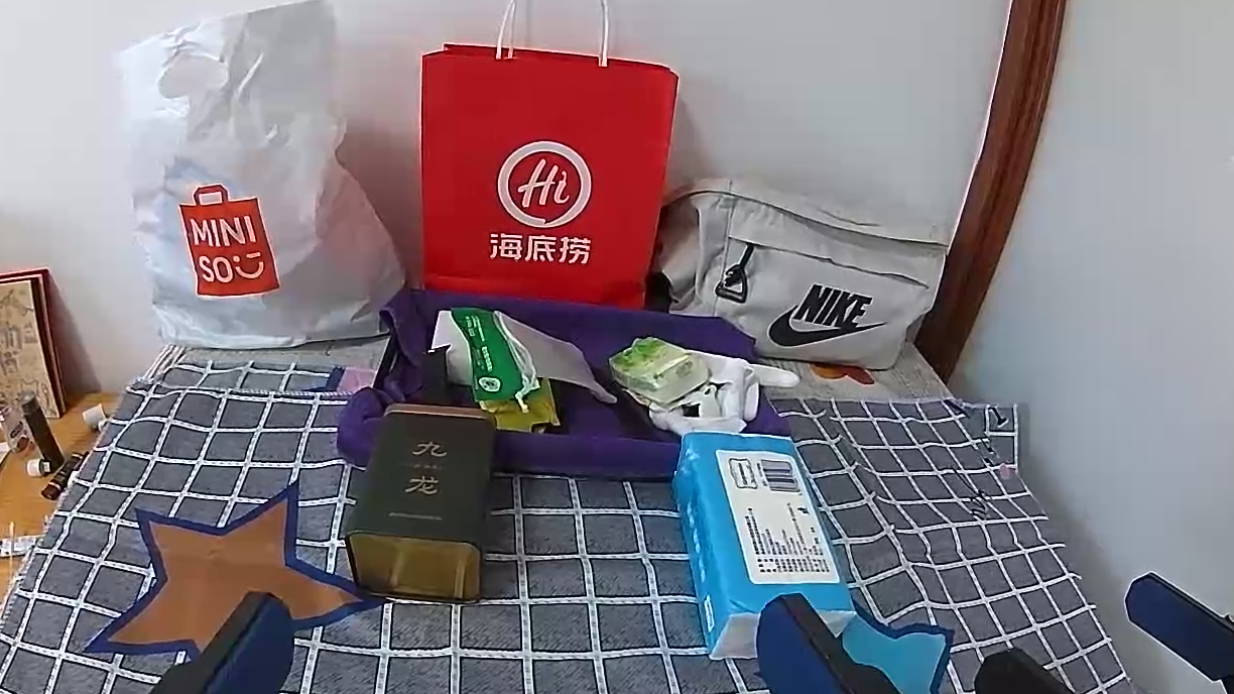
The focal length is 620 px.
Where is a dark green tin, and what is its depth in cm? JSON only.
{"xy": [424, 505], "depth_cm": 36.0}
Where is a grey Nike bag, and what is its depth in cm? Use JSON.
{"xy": [808, 273], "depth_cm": 58.7}
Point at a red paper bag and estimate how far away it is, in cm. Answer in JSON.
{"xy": [545, 172], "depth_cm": 53.6}
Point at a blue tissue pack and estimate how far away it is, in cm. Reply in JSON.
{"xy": [767, 526], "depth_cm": 37.6}
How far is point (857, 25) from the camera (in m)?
0.535
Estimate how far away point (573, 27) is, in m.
0.548
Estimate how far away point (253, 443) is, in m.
0.475
